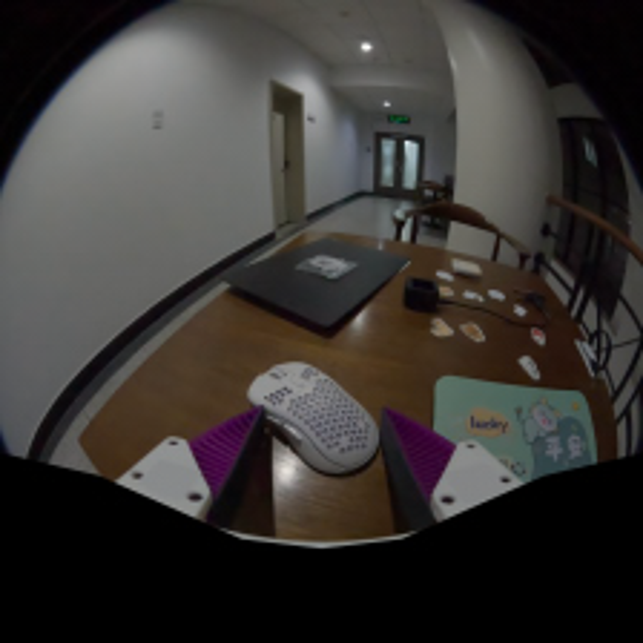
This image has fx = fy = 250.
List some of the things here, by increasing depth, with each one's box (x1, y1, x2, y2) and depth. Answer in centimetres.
small paper sticker: [520, 356, 540, 379]; 24.4 cm
small paper sticker: [459, 322, 485, 342]; 30.9 cm
small paper sticker: [431, 319, 454, 339]; 31.4 cm
black charger: [405, 278, 439, 313]; 34.1 cm
black laptop: [224, 238, 408, 330]; 39.3 cm
wooden chair: [393, 201, 531, 270]; 104.8 cm
glass double door: [373, 132, 425, 198]; 530.4 cm

